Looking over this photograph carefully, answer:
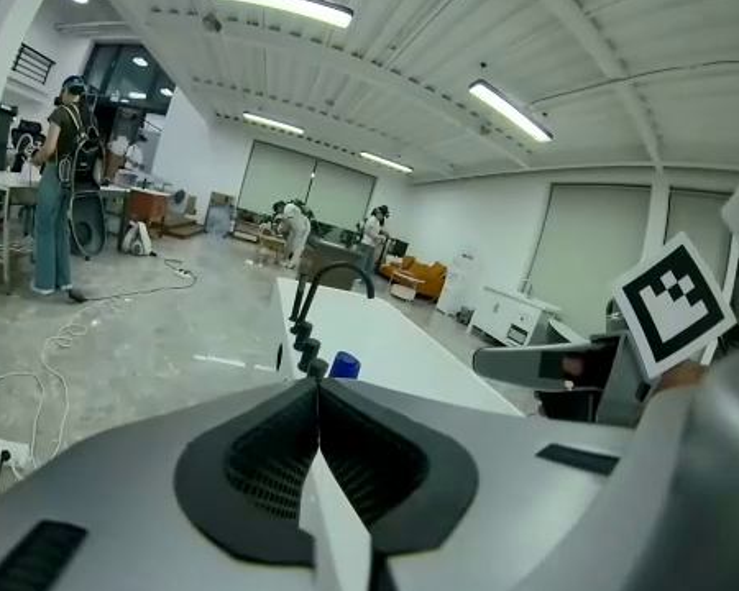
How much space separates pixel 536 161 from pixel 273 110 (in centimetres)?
463.0

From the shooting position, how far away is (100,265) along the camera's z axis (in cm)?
156.2

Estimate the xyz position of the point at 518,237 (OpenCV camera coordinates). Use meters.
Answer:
(2.470, -0.881, 3.860)

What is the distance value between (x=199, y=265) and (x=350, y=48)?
3220 millimetres

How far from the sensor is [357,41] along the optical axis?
181.3cm

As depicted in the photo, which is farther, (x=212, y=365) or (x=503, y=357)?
(x=212, y=365)

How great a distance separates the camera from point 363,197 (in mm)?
5155

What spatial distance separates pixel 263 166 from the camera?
429.8 centimetres

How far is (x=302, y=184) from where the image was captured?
15.369ft

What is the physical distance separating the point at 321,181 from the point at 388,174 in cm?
155.4

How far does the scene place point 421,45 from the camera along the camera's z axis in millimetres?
1737

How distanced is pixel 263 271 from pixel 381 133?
11.376ft

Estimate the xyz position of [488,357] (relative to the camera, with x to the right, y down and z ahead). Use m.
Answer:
(0.099, 0.052, 0.205)

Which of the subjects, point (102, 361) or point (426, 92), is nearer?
point (102, 361)

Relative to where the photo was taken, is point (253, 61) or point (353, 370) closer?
point (353, 370)

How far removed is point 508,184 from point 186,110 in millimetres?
6572

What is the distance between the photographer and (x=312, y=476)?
37.6cm

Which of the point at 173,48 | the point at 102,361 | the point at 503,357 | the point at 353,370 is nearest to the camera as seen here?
the point at 503,357

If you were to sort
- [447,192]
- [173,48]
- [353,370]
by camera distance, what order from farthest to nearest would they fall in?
[447,192] → [173,48] → [353,370]

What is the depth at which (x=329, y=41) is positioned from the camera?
1.84 metres

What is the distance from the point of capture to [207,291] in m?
2.13

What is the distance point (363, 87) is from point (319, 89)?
0.76 m

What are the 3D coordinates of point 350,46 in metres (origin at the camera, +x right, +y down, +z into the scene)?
(-0.063, -2.665, 1.908)
